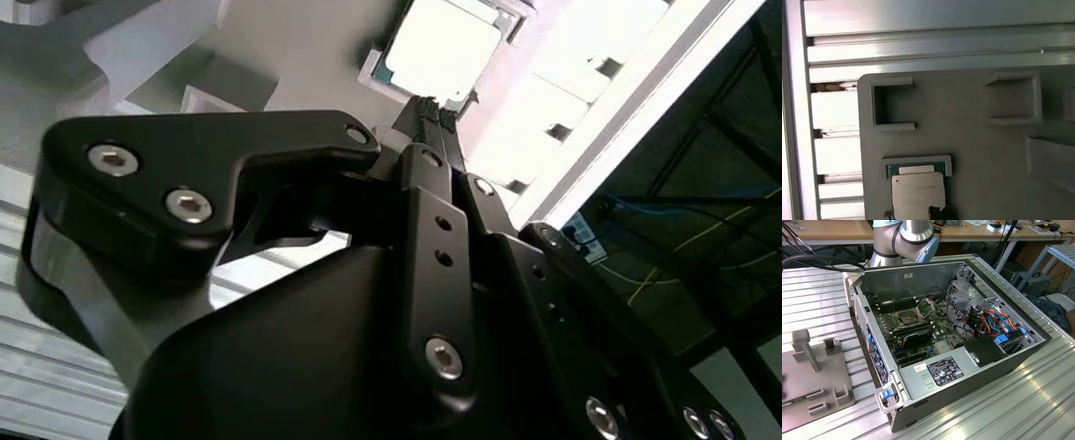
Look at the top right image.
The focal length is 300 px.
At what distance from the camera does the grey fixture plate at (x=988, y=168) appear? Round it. 26 centimetres
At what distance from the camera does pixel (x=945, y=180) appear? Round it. 25 centimetres
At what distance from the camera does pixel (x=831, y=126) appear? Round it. 26 centimetres
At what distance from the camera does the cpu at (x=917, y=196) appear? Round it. 24 centimetres
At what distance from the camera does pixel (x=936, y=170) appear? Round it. 24 centimetres
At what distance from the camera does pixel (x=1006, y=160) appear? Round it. 26 centimetres
